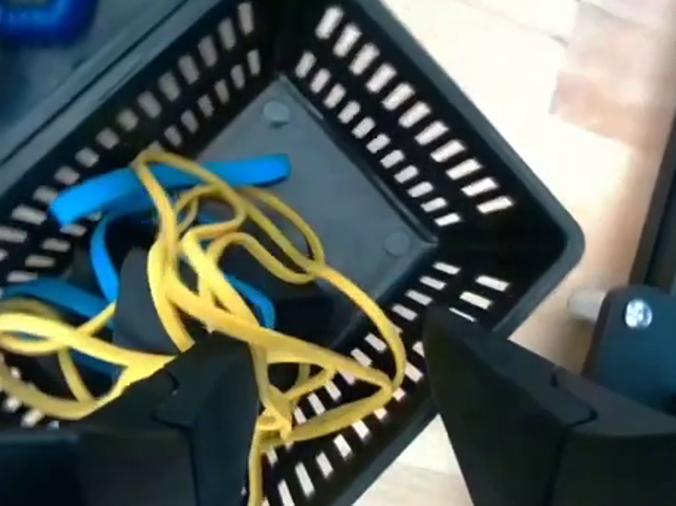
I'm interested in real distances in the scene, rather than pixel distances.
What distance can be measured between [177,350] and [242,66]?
8.6cm

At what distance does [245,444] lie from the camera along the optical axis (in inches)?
3.39

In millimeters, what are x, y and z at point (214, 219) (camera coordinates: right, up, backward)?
(-40, 11, -152)

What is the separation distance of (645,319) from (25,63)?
223mm

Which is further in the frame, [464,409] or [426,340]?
[426,340]

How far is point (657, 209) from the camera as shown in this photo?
19.4 cm

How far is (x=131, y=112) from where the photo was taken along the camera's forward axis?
0.116m

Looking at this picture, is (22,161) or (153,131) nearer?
(22,161)

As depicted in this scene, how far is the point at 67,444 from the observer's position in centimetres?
3.3

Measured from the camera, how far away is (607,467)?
0.181 feet

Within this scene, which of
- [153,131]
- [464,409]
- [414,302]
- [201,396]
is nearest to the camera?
[201,396]

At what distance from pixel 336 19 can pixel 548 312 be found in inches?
5.29

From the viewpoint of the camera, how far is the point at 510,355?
0.273 feet

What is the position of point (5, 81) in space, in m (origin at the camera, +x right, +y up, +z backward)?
(-0.109, 0.056, -0.147)

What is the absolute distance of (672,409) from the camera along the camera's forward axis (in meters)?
0.166

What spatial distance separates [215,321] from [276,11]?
88 mm

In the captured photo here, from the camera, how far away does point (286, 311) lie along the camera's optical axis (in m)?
0.158

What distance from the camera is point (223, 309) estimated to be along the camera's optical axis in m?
0.108

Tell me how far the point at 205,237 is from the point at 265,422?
0.052 metres

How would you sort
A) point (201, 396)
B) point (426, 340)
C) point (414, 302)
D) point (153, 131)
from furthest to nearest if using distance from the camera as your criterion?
point (414, 302), point (153, 131), point (426, 340), point (201, 396)

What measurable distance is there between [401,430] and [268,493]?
0.044 meters

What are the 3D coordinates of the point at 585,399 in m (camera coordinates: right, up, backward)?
(0.034, -0.020, -0.069)

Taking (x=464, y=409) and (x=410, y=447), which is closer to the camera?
(x=464, y=409)
